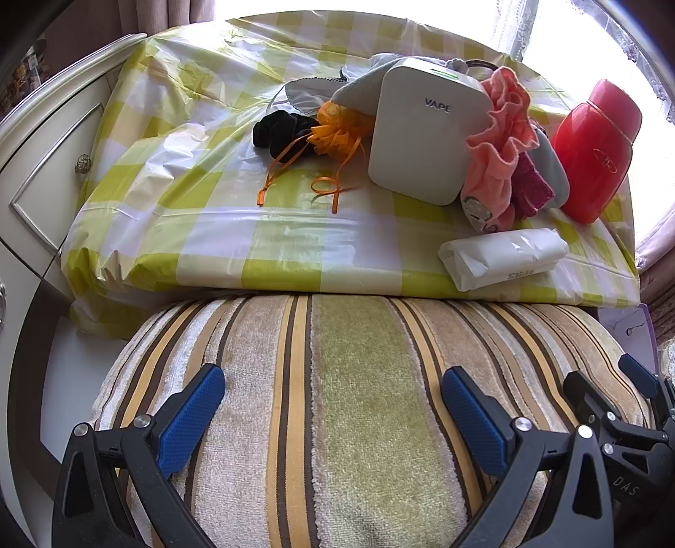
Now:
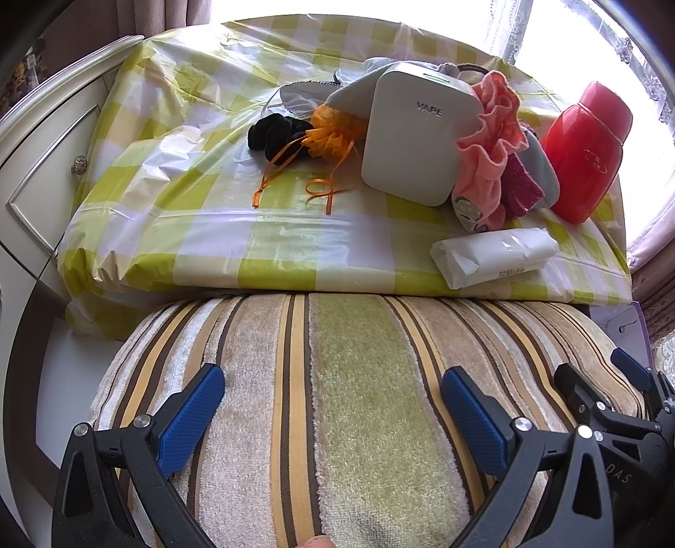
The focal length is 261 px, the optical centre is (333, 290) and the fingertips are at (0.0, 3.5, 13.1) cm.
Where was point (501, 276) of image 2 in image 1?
[510, 278]
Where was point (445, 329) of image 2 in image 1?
[450, 332]
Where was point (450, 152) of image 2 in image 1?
[459, 150]
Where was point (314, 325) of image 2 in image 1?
[316, 327]
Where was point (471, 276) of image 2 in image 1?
[480, 278]
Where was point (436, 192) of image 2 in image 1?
[445, 191]
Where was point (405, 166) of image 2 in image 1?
[413, 164]
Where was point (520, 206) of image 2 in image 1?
[530, 206]
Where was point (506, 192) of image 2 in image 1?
[516, 191]
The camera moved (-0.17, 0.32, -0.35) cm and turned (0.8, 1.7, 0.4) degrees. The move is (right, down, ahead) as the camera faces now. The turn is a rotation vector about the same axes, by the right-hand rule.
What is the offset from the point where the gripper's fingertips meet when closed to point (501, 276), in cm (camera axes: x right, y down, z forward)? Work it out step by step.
Match in image 1: (510, 278)
Lens distortion: too large to triangulate
Estimated depth ≈ 16.6 cm
Right of the camera ≈ 12.6 cm
Down from the camera ≈ -1.1 cm
Offset = (right, down, depth) − fingertips = (12.6, -1.1, 16.6) − (0.0, 3.5, 13.1) = (12.6, -4.6, 3.5) cm
Between the fingers? no
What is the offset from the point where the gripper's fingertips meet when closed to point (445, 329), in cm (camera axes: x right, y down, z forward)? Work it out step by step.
Match in image 1: (450, 332)
Lens distortion: small
With the camera's turn undone = (450, 332) rotated by (-0.8, -1.7, -0.4) degrees = (441, 334)
Shift in y = 334 − 329 = 5 px, too small to triangulate
Estimated depth ≈ 13.9 cm
Right of the camera ≈ 6.5 cm
Down from the camera ≈ 2.2 cm
Offset = (right, down, depth) − fingertips = (6.5, 2.2, 13.9) − (0.0, 3.5, 13.1) = (6.5, -1.3, 0.8) cm
Between the fingers? no
